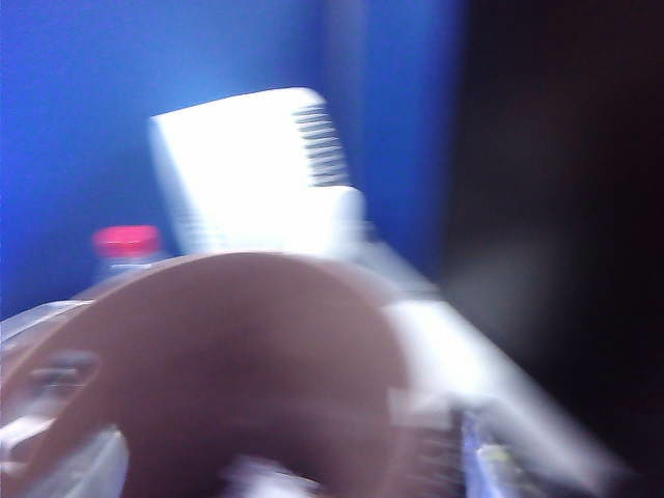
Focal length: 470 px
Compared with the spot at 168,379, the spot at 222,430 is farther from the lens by 50 millimeters.
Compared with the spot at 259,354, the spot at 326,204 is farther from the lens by 181 millimeters.
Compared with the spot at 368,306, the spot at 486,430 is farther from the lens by 191 millimeters.
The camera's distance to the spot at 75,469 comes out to 81 millimeters.
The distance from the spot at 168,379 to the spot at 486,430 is 300 millimeters.
